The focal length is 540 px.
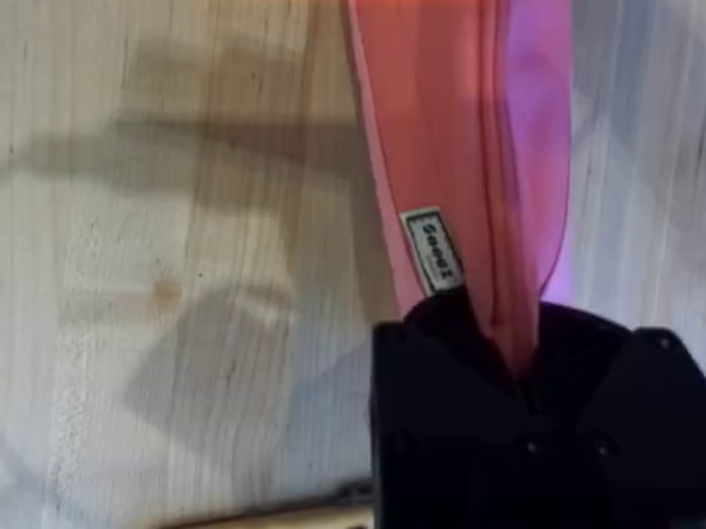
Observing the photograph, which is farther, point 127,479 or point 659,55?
point 659,55

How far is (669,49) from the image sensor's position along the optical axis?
264 mm

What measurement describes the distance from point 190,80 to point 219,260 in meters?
0.07

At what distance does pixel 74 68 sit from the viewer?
0.21 meters

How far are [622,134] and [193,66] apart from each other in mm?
203

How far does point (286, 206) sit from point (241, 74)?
58 mm

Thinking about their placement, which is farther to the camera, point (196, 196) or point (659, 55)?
point (659, 55)

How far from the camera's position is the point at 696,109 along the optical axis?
0.27 meters

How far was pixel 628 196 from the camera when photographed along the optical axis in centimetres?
26.4

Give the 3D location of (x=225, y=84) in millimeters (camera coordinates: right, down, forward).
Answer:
(-53, -75, 226)

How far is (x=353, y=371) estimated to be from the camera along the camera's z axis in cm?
24.2

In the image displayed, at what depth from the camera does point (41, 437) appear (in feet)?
0.72

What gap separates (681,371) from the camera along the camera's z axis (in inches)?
4.79

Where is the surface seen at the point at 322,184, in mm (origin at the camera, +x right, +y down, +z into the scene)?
(-13, -35, 235)

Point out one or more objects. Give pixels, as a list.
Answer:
- small label (433, 249)

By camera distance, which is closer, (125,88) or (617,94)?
(125,88)

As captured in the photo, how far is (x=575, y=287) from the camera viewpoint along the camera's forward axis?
26.1 cm

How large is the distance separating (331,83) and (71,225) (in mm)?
123
